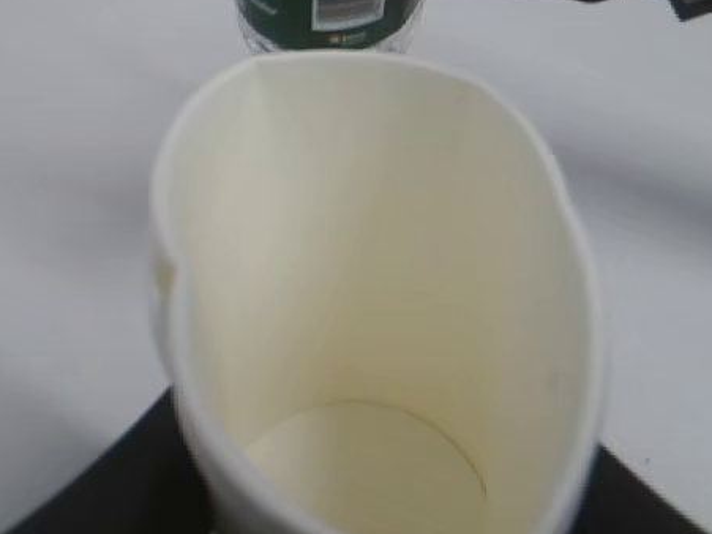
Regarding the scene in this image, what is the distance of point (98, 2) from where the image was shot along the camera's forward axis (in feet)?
1.589

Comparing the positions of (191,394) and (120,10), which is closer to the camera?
(191,394)

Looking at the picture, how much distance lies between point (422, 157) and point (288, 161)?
0.079ft

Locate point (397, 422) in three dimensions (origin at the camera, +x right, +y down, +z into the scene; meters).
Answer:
(0.009, 0.036, 0.183)

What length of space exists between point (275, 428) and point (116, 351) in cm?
13.4

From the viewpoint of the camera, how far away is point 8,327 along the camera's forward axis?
0.965ft

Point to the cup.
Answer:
[382, 357]

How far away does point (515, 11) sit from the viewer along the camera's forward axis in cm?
55.6

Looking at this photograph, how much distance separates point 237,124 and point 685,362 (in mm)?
261

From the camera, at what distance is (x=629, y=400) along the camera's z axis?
30.8 cm

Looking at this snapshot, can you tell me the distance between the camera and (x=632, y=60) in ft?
1.710

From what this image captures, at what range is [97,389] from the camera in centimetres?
28.0

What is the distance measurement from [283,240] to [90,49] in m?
0.348

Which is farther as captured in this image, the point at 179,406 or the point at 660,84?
the point at 660,84

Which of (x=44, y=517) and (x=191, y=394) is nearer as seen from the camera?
(x=44, y=517)

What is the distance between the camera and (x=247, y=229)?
14.0 cm

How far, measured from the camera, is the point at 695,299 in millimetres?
354

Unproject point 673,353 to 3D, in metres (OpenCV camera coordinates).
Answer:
(0.131, 0.035, 0.329)
